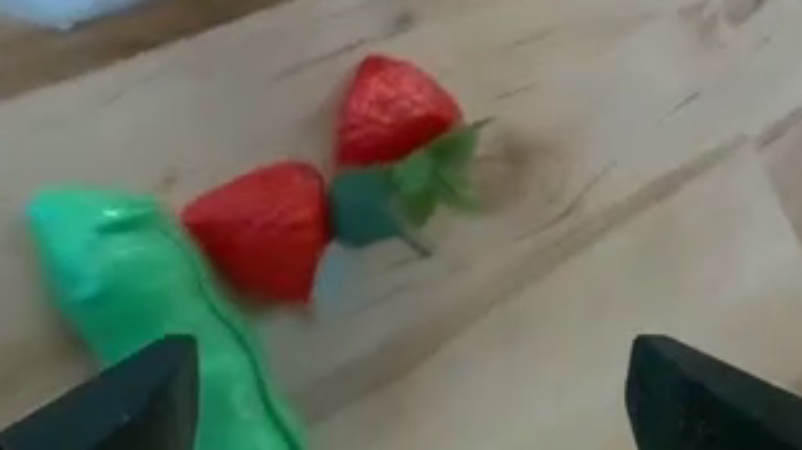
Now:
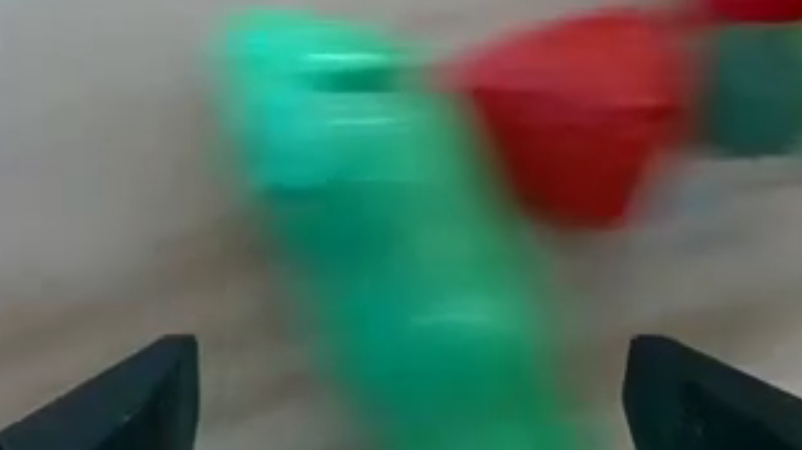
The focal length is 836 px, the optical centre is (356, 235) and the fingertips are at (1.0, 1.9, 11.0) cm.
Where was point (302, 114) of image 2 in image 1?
[93, 247]
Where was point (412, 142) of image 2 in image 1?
[164, 260]
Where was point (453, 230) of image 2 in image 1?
[194, 314]
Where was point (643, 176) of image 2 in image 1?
[318, 265]
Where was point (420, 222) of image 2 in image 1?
[172, 312]
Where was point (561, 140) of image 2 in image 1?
[260, 248]
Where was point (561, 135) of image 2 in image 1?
[259, 245]
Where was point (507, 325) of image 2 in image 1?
[246, 371]
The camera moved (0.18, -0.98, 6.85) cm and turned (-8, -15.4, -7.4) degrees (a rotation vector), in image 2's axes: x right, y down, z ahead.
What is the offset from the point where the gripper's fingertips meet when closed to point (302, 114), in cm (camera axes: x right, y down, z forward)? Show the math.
Same point in image 1: (93, 247)
Lens distortion: small
With the camera's turn undone = (93, 247) rotated by (8, 15.4, 7.4) degrees = (332, 113)
Disparity in x = 332 - 302 = 30 px
Pixels from centre = 332 - 356 = -24 px
Depth = (focal length · move right - pixels from centre · move ahead) / disparity = (836 · 0.18 - (-24) · 6.85) / 30 = (150.48 - (-164.4)) / 30 = 314.88 / 30 = 10.5 cm
Right of the camera = (x - centre x) · depth / focal length = (302 - 356) · 10.5 / 836 = -0.7 cm
Down from the camera = (y - centre y) · depth / focal length = (114 - 235) · 10.5 / 836 = -1.5 cm
Offset = (right, down, depth) - fingertips = (-0.7, -1.5, 10.5) - (1.0, 1.9, 11.0) = (-1.7, -3.4, -0.5) cm
Between the fingers? no
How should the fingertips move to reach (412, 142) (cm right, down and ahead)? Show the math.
Same point in image 1: (164, 260)
Lens distortion: small, but the parallax is too slight for a reliable depth
Depth by eye ≈ 10.3 cm
Right of the camera = (x - centre x) · depth / focal length = (412 - 356) · 10.3 / 836 = 0.7 cm
Down from the camera = (y - centre y) · depth / focal length = (142 - 235) · 10.3 / 836 = -1.1 cm
Offset = (right, down, depth) - fingertips = (0.7, -1.1, 10.3) - (1.0, 1.9, 11.0) = (-0.3, -3.0, -0.7) cm
Between the fingers? no
